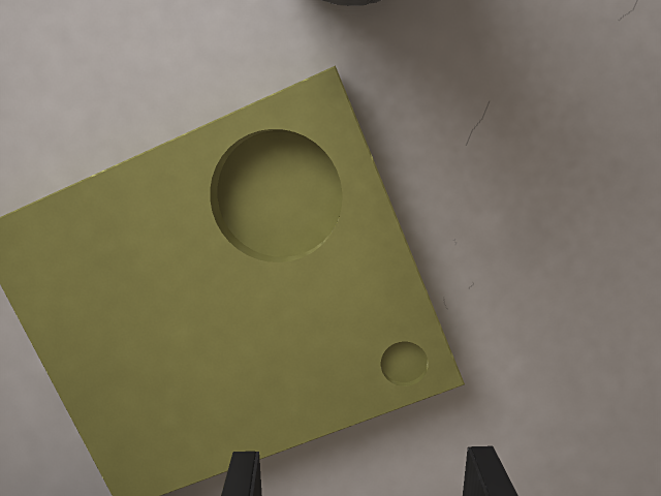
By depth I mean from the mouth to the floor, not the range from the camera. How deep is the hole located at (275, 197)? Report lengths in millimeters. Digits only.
9
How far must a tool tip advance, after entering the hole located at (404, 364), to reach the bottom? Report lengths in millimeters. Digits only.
3
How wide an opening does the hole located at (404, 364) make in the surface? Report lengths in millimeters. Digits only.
16
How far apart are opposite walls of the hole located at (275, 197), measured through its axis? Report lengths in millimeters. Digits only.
42
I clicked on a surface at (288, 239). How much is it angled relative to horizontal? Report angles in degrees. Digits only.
0
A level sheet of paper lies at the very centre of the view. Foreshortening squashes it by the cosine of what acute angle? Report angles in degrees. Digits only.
11
